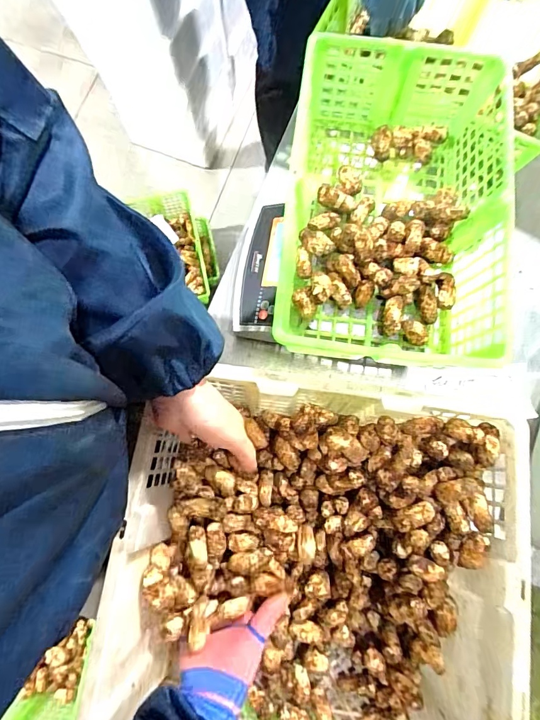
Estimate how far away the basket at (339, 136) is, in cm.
44.2
